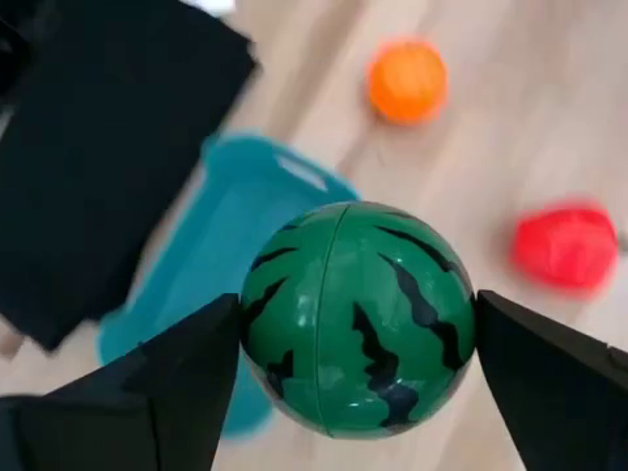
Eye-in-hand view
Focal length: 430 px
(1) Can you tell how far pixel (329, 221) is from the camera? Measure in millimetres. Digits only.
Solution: 99
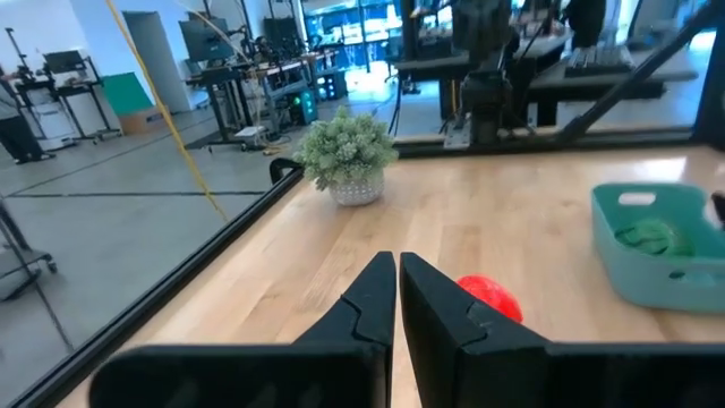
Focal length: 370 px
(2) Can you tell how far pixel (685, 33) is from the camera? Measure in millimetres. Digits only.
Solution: 570
